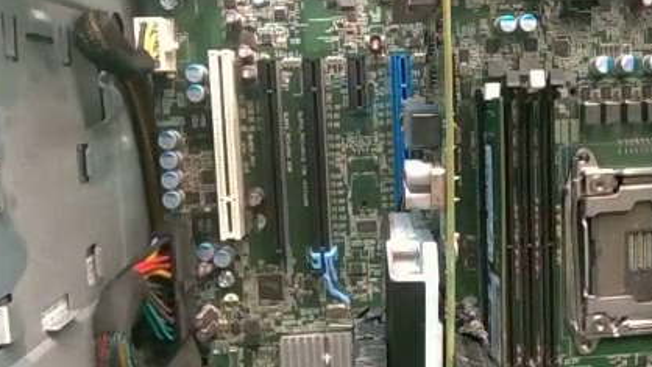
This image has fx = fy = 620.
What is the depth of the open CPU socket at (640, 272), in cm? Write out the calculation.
Actual size ≈ 8.5 cm
Endpoints: (636, 167), (643, 335)
Size in pixels = √((643 - 636)² + (335 - 167)²) = 168 px
Distance from the camera = focal length · actual size / size in pixels = 620 · 8.5 / 168 = 31.4 cm
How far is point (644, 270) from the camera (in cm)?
30.3
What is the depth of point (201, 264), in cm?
28.2
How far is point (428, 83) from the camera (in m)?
0.291
